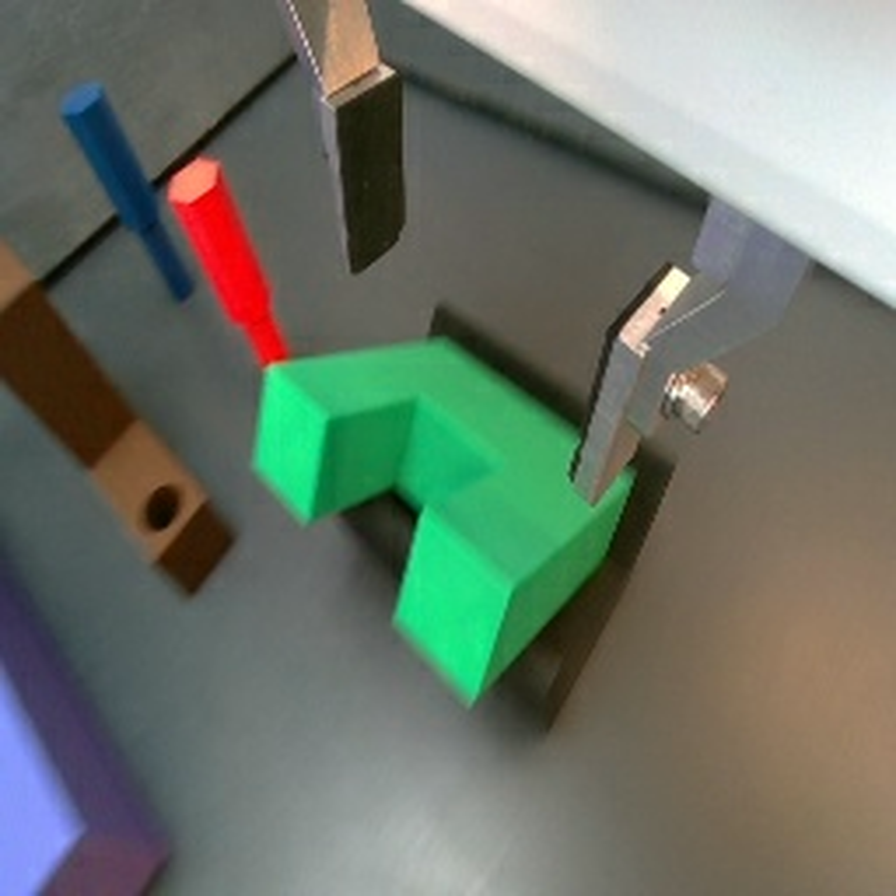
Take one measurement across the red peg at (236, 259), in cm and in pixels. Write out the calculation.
Physical size ≈ 2.1 cm
Opposite edges: (208, 271), (254, 253)
Size in pixels = √((254 − 208)² + (271 − 253)²) = 49 px
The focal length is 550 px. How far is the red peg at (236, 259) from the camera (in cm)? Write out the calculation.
Depth = focal length × physical size ÷ size in pixels = 550 × 2.1 ÷ 49 = 23.6 cm
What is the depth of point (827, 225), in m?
0.063
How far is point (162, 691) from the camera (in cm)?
24.2
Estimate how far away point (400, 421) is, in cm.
20.2
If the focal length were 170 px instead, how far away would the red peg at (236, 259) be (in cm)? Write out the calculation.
Depth = focal length × physical size ÷ size in pixels = 170 × 2.1 ÷ 49 = 7.3 cm
